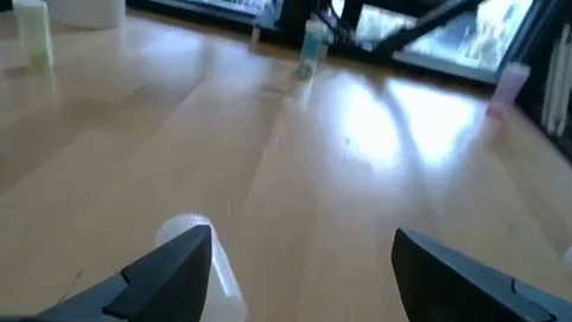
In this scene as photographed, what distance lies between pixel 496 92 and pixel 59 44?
54.9 centimetres

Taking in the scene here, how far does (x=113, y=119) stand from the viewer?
322 mm

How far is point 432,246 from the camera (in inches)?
3.45

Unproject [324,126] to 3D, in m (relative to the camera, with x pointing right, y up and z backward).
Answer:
(0.038, 0.034, -0.393)

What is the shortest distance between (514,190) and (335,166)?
6.83 inches

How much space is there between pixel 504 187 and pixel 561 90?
26.0cm

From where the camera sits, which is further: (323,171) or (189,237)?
(323,171)

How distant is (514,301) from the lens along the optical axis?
0.06 metres

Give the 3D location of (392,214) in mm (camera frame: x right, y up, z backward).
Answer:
(79, -40, -290)

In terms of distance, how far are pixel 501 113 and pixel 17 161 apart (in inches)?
21.73

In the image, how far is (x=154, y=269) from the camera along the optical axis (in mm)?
77

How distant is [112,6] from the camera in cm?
50.2

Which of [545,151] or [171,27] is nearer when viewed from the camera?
[545,151]

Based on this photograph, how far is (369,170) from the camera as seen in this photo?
0.34 metres

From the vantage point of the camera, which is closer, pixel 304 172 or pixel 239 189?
pixel 239 189

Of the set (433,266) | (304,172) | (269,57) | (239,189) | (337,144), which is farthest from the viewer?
(269,57)

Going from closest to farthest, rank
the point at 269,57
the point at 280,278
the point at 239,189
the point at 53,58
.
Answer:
the point at 280,278 < the point at 239,189 < the point at 53,58 < the point at 269,57

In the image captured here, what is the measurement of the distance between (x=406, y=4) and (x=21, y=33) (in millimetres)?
832

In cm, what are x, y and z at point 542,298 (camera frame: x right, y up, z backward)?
(4.2, -2.3, -6.4)

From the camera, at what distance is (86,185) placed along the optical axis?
0.25m

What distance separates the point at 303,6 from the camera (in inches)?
22.85

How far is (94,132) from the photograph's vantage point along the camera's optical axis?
11.84 inches
